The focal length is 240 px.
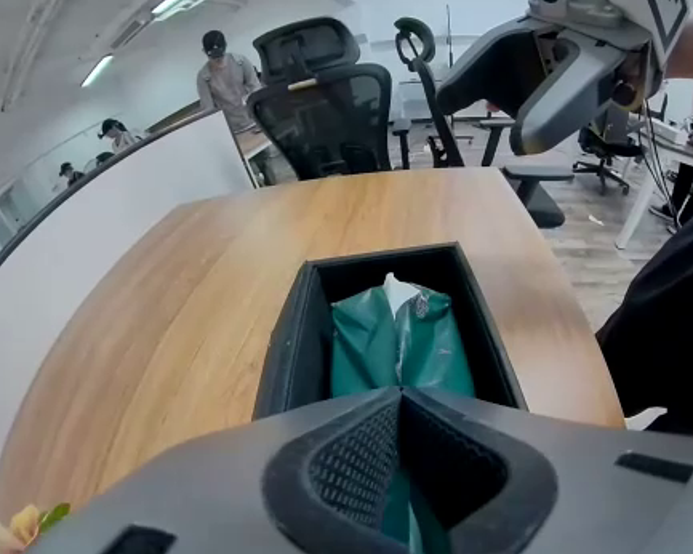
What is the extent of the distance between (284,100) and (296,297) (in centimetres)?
82.1

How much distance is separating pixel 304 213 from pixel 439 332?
39.2 centimetres

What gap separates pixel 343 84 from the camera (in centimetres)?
63.7

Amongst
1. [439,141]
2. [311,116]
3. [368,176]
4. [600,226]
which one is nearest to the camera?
[368,176]

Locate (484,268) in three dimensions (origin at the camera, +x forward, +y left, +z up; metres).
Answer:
(0.262, -0.167, 0.010)

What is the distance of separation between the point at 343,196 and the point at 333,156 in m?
0.520

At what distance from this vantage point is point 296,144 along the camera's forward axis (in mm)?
871

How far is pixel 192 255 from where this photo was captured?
0.471 meters

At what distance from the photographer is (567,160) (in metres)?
1.788

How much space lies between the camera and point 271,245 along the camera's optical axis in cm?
41.5

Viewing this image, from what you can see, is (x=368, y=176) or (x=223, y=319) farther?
(x=368, y=176)

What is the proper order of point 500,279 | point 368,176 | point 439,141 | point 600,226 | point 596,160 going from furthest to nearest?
1. point 596,160
2. point 600,226
3. point 439,141
4. point 368,176
5. point 500,279

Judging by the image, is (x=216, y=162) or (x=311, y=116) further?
(x=216, y=162)

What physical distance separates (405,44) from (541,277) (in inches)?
37.79

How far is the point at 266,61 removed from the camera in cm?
62.7

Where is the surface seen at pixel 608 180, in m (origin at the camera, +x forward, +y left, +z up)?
(1.503, -2.720, 1.031)

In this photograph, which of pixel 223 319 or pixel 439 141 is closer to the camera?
pixel 223 319

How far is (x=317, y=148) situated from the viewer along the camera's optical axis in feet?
2.866

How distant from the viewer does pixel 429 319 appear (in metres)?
0.142

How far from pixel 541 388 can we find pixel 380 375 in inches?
6.01

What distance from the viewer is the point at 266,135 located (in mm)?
855

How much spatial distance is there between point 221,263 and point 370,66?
2.303 feet

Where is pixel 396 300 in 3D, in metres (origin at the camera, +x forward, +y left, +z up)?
(0.148, -0.031, -0.015)
